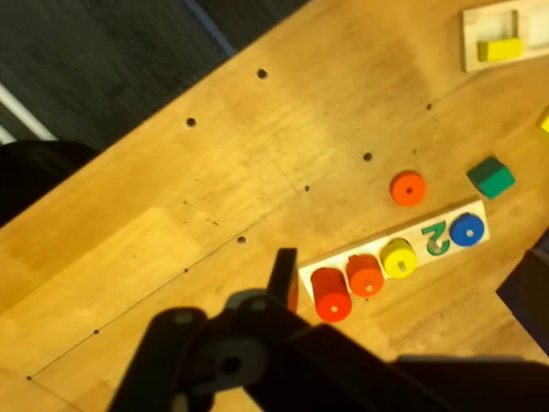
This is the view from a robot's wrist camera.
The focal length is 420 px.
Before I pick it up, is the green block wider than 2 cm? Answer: yes
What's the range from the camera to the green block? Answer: ~42.4 cm
